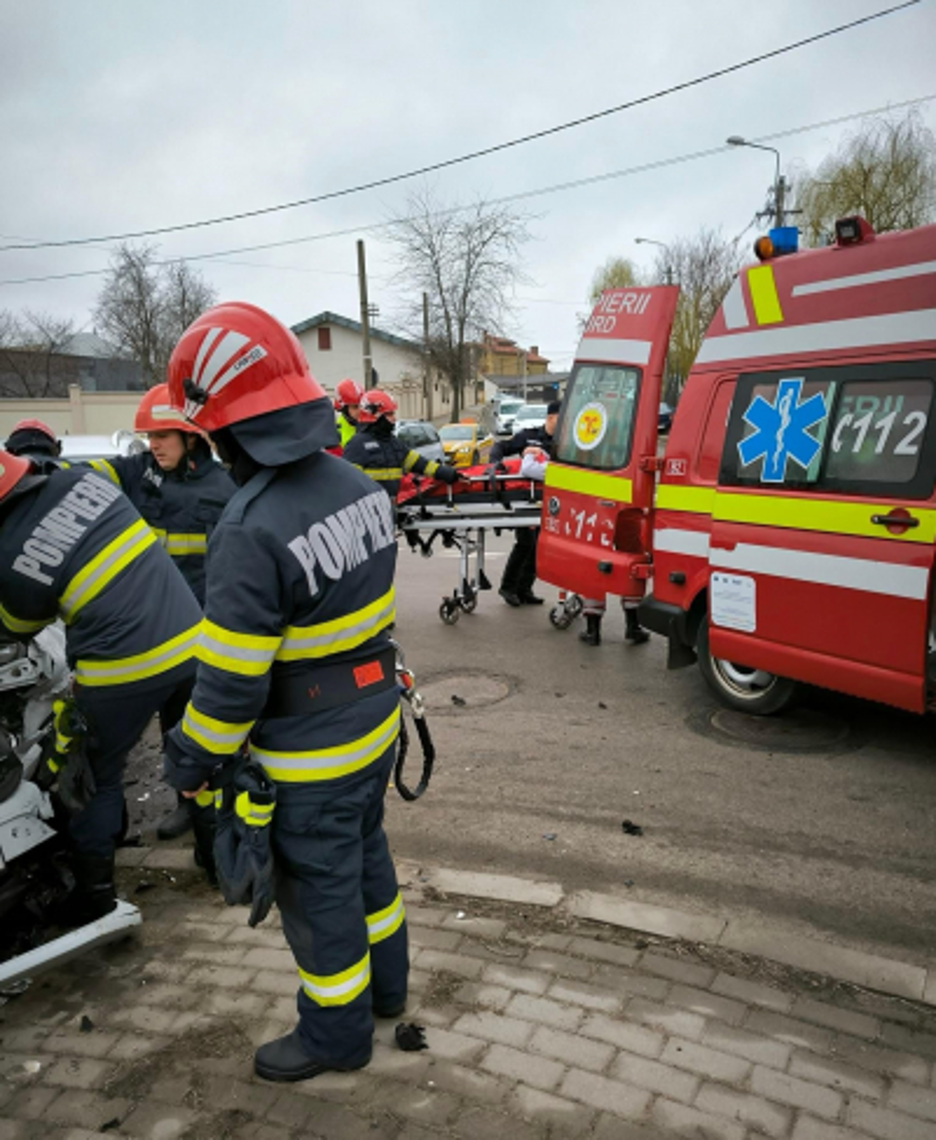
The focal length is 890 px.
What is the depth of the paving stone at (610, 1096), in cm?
240.0
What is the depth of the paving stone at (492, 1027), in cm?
268.8
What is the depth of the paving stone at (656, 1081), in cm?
245.5
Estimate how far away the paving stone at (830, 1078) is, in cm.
244.9
